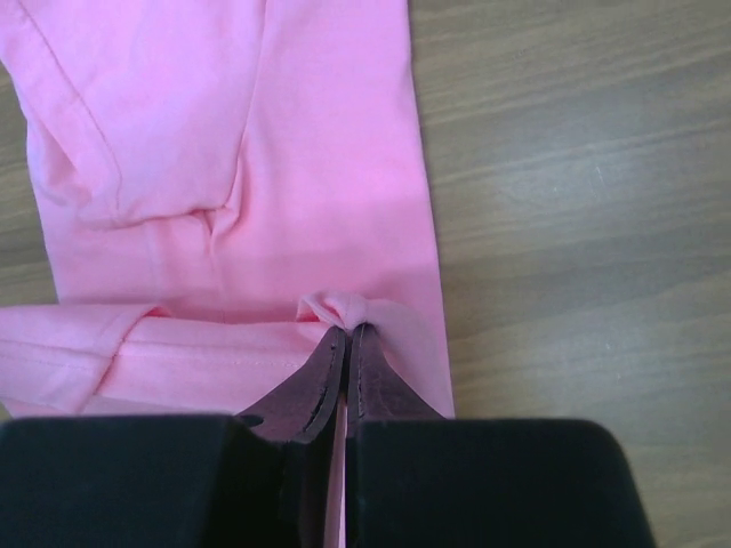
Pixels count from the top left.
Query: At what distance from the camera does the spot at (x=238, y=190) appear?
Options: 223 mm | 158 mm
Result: 223 mm
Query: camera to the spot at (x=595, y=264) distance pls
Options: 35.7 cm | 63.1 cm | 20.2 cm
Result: 20.2 cm
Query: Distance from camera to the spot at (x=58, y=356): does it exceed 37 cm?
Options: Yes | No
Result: No
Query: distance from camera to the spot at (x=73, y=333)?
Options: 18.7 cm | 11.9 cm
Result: 18.7 cm
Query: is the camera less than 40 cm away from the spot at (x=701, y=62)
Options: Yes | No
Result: Yes
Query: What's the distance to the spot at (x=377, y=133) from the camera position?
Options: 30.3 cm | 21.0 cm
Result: 21.0 cm
